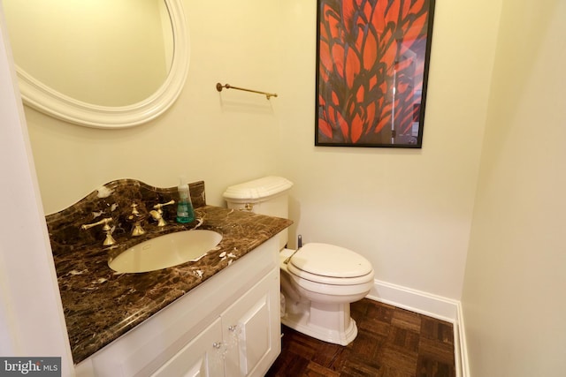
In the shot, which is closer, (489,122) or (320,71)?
(489,122)

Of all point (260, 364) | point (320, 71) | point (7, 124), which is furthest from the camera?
point (320, 71)

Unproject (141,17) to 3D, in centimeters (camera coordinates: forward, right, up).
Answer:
(107, -59, 71)

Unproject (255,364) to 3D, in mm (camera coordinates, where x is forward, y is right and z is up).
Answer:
(1079, -116, -733)

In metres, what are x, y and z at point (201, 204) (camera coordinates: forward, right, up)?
(1.36, -0.43, -0.08)

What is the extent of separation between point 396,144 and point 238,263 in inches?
49.5

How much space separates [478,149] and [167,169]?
5.39ft

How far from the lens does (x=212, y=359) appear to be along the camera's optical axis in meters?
0.84

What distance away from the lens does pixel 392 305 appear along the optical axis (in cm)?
183

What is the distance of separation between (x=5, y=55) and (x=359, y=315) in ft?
6.36

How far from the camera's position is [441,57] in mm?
1449

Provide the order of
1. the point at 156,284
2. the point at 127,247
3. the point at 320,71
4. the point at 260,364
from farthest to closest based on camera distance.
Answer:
the point at 320,71 > the point at 260,364 > the point at 127,247 > the point at 156,284

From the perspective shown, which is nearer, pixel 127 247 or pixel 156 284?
pixel 156 284

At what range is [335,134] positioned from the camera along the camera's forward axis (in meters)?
1.81

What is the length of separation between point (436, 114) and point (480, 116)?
8.3 inches

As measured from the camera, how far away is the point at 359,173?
5.87 ft

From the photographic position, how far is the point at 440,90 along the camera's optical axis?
148 centimetres

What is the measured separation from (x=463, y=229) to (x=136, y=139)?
5.94 feet

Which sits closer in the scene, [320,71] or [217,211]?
[217,211]

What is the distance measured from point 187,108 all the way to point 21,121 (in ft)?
3.43

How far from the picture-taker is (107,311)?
587 mm

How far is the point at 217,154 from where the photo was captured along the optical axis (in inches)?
58.4

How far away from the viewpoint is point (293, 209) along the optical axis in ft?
6.90
